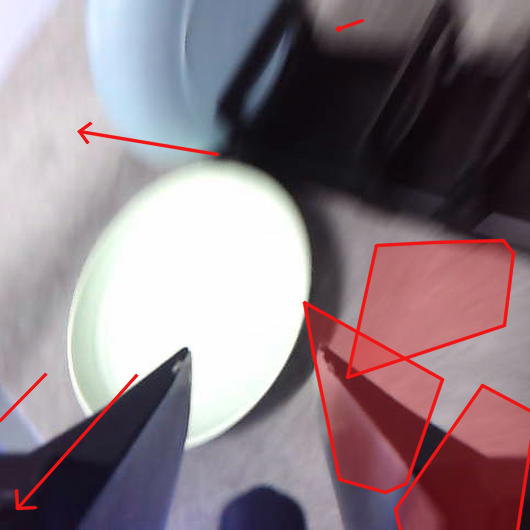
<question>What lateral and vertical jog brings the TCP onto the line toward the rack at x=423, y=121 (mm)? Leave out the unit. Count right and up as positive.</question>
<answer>[102, 43]</answer>
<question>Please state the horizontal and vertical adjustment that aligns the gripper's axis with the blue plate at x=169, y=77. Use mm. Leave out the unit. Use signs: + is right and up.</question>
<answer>[-47, 68]</answer>
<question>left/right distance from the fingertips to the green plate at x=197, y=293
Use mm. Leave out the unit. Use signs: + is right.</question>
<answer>-41</answer>
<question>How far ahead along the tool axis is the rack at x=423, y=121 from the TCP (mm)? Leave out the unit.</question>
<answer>195</answer>
